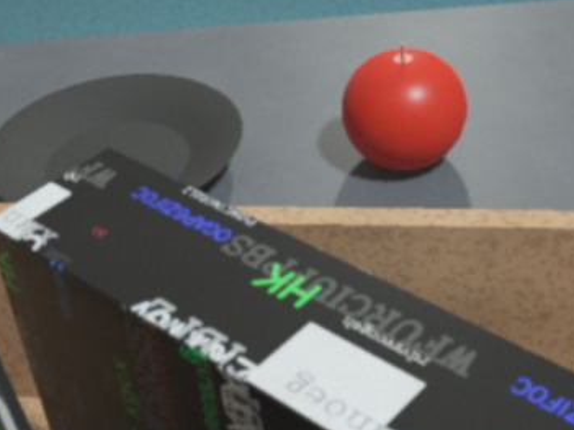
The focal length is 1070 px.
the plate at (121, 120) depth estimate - 76.0 cm.
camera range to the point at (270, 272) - 31.1 cm.
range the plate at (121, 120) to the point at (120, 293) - 46.5 cm.
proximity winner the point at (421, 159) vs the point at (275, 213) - The point at (275, 213).
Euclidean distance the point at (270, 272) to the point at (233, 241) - 1.9 cm.
